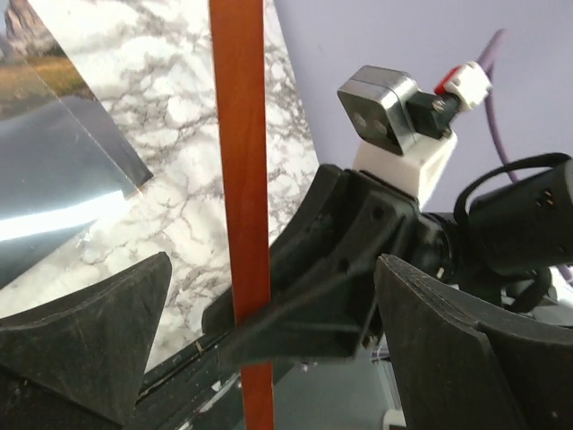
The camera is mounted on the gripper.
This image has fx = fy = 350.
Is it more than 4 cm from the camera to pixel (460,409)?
Yes.
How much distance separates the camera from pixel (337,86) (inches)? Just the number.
32.7
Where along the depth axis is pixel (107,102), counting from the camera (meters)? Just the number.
0.450
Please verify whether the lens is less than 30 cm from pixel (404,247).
Yes.
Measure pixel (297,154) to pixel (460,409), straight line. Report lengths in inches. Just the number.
29.5
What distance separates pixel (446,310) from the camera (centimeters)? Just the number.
8.6
